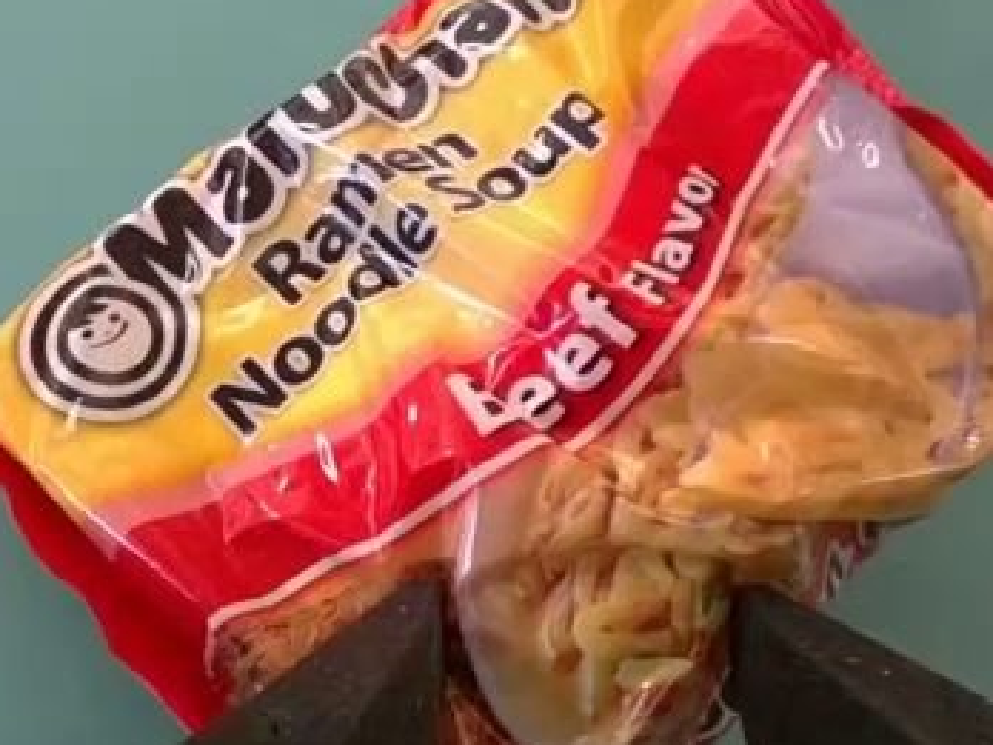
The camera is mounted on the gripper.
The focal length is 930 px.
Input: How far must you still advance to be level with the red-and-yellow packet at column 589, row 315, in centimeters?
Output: 0.6 centimeters
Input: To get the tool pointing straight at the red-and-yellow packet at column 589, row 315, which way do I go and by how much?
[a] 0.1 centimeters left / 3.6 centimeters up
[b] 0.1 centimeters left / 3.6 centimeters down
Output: a
